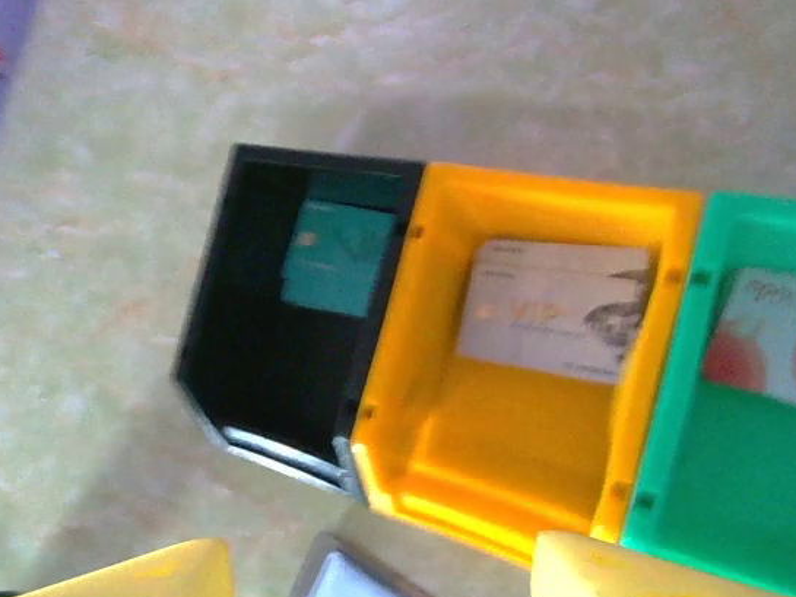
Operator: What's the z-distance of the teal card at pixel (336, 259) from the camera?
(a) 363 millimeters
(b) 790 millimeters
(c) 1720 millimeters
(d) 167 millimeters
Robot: (a)
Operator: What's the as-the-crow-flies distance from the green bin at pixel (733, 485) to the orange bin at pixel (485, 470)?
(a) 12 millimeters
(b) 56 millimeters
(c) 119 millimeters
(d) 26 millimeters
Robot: (c)
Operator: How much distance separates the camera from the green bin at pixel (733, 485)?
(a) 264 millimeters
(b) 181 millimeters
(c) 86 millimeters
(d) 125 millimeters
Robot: (a)
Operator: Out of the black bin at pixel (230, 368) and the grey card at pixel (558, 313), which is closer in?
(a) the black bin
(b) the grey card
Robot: (b)
